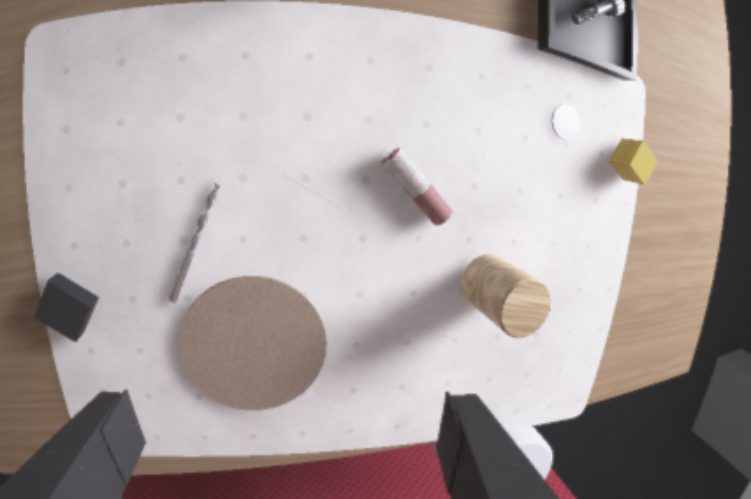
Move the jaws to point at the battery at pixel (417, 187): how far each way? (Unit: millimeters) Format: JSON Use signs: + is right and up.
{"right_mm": 58, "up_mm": 23}
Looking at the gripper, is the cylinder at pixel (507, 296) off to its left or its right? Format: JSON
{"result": "right"}
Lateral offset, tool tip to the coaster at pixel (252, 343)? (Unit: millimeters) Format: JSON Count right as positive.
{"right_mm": -39}
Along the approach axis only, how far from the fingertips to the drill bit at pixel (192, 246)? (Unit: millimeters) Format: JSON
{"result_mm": 149}
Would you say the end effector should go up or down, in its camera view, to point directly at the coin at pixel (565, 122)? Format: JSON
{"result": "up"}
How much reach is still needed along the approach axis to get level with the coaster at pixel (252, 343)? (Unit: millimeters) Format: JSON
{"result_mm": 148}
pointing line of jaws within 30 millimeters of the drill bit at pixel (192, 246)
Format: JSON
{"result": false}
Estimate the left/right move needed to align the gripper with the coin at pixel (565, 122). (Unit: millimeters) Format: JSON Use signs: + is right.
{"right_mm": 165}
